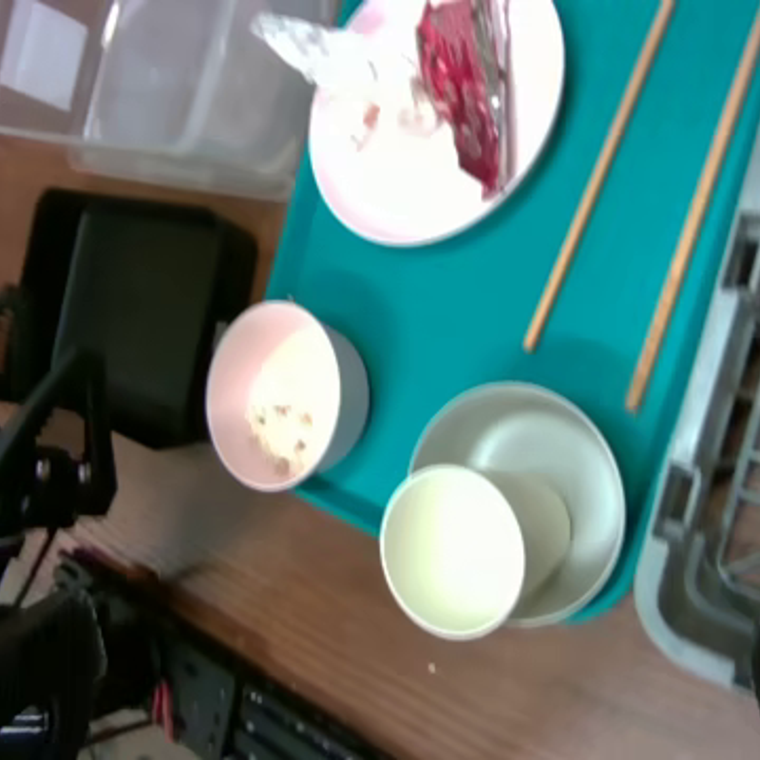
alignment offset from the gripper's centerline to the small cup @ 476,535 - right 22 millimetres / down 124 millimetres
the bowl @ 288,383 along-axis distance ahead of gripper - 358 millimetres
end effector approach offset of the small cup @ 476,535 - 183 millimetres
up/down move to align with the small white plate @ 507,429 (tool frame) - down 114 millimetres
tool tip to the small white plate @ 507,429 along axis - 264 millimetres
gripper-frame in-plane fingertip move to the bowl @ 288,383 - left 97 millimetres / down 130 millimetres
